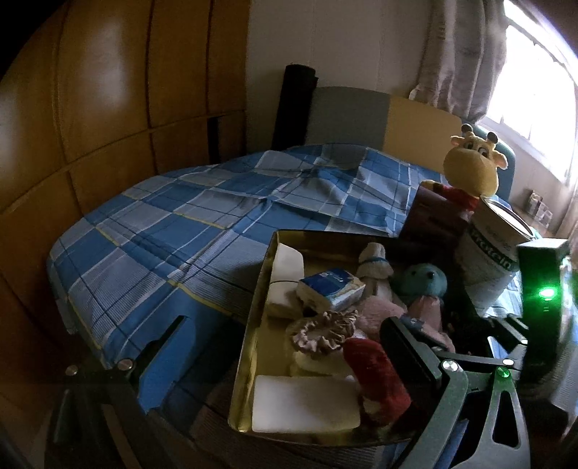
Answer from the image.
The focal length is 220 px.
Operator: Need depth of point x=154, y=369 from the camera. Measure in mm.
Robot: 68
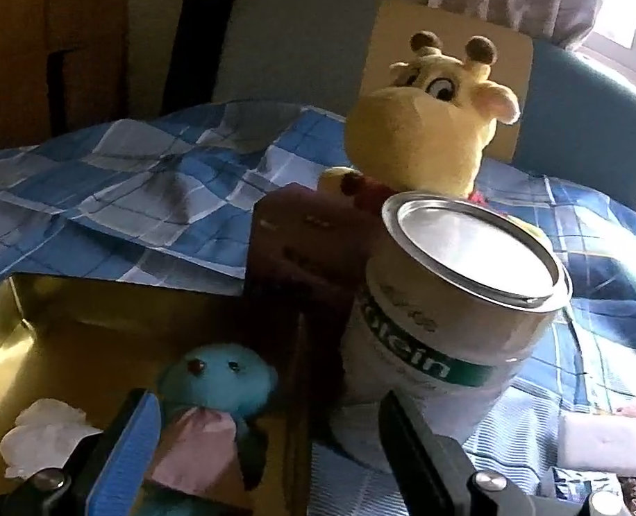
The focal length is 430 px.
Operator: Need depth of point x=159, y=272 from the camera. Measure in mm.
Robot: 424
